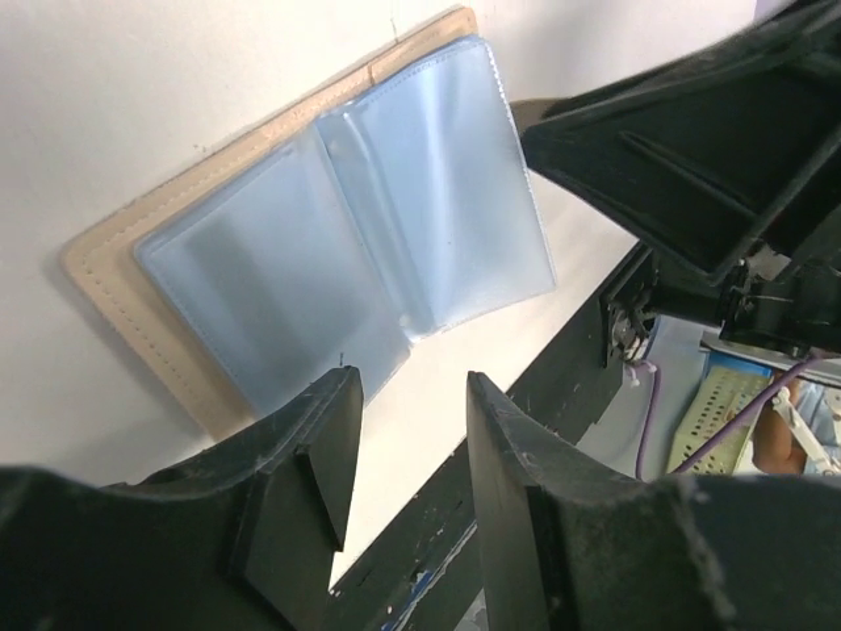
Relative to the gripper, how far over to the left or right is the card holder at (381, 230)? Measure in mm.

left 11 mm

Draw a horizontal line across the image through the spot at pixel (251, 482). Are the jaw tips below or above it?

above

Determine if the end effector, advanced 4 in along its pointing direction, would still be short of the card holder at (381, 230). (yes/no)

no

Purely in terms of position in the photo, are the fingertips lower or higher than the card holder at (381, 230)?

lower

